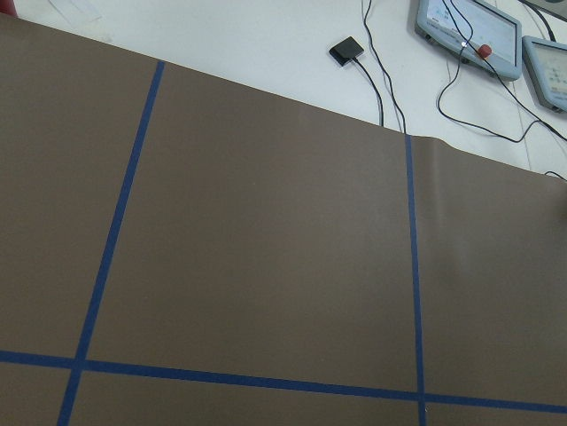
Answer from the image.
### Tell me the distance from the viewpoint to the surface at [306, 216].
22.0 inches

### Is the surface at [391, 29] located more distant from the camera compared to the surface at [50, 93]? Return a boolean.
true

### Depth to the surface at [207, 90], please.
22.7 inches

### Which sits closer to the camera, the surface at [457, 277] or the surface at [279, 397], in this frame?
the surface at [279, 397]

### camera to the surface at [83, 149] distance pls
19.3 inches

